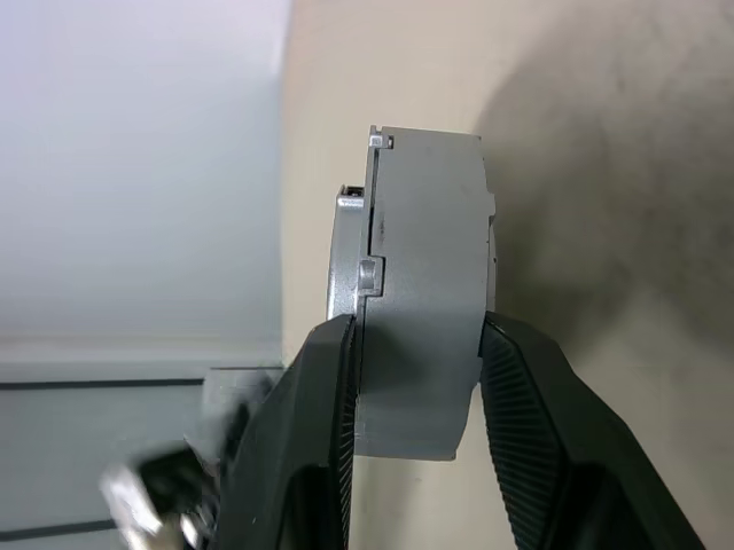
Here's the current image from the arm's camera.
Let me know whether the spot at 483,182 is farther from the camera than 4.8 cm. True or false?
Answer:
True
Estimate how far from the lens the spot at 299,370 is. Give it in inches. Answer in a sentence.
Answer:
The spot at 299,370 sits 2.9 in from the camera.
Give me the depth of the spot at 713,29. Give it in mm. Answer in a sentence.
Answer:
The spot at 713,29 appears at a camera distance of 88 mm.
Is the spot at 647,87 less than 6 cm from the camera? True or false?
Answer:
False
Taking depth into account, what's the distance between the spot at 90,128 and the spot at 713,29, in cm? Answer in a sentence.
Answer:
Going straight from the spot at 90,128 to the spot at 713,29 covers 94.4 cm.
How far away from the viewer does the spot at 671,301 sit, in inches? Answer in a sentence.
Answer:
The z-distance from the camera to the spot at 671,301 is 3.7 in.
